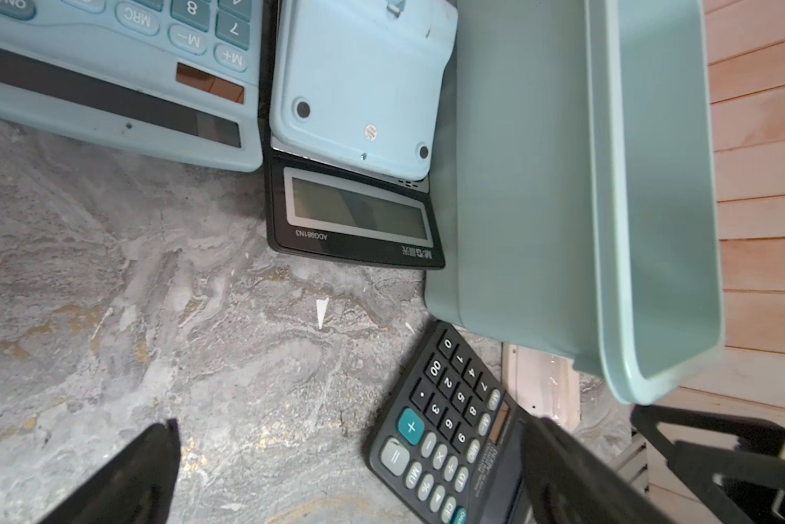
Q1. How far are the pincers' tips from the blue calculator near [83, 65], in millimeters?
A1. 164 mm

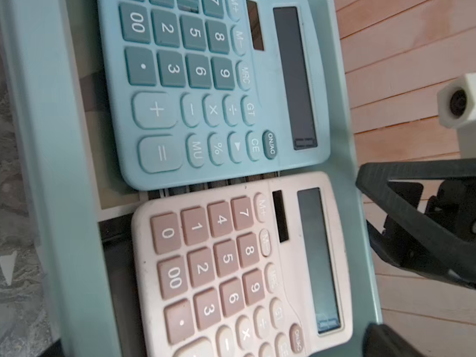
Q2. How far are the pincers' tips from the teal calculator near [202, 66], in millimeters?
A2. 117 mm

